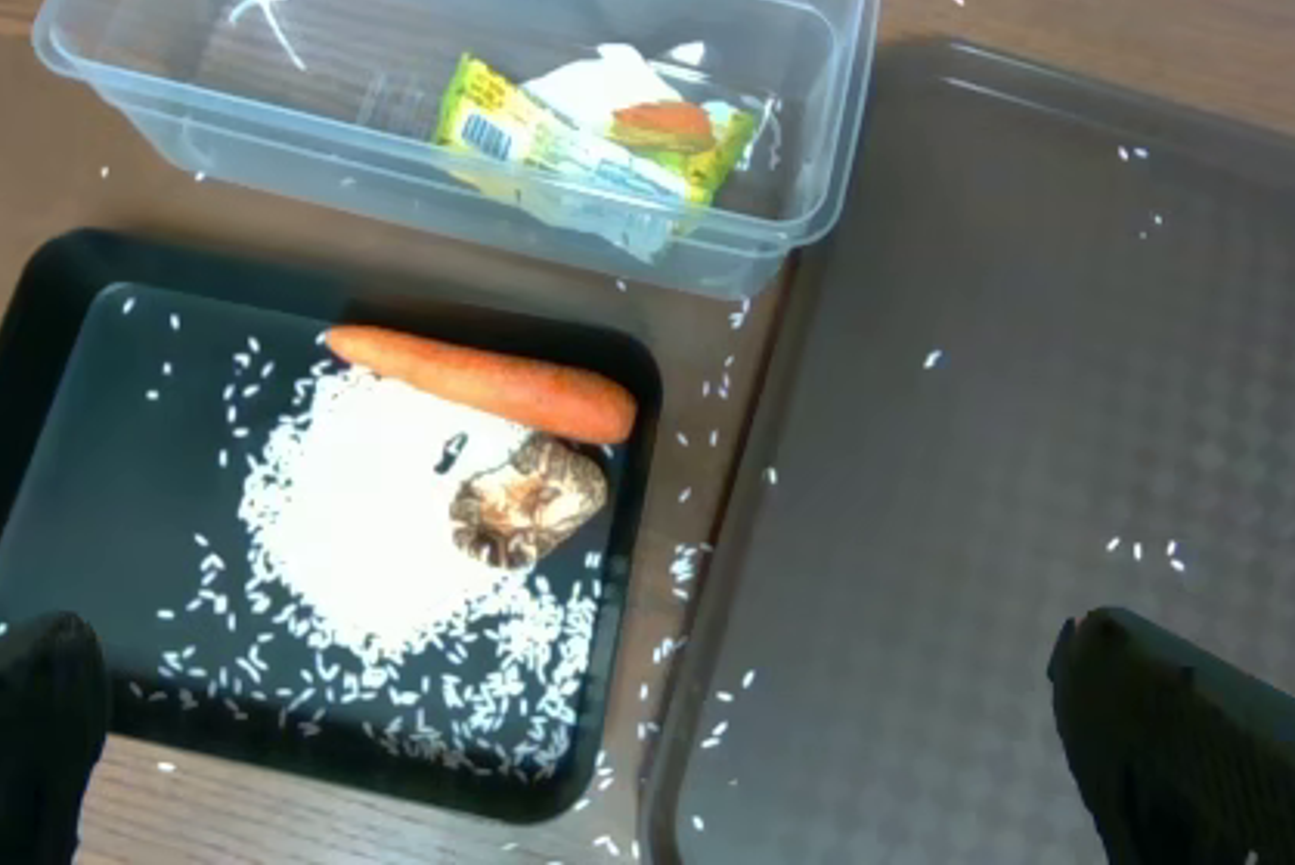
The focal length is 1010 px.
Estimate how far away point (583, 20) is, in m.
0.486
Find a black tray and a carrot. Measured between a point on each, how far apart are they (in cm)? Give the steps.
Black tray: pixel (60, 534), depth ≈ 41.5 cm
Carrot: pixel (540, 395), depth ≈ 41.3 cm
Gap across the image ≈ 20.8 cm
Depth gap = 41.5 − 41.3 = 0.2 cm
Distance = √(gap across the image² + depth gap²) = √(20.8² + 0.2²) = 20.8 cm
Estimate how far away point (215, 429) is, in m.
0.429
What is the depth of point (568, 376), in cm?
41.6
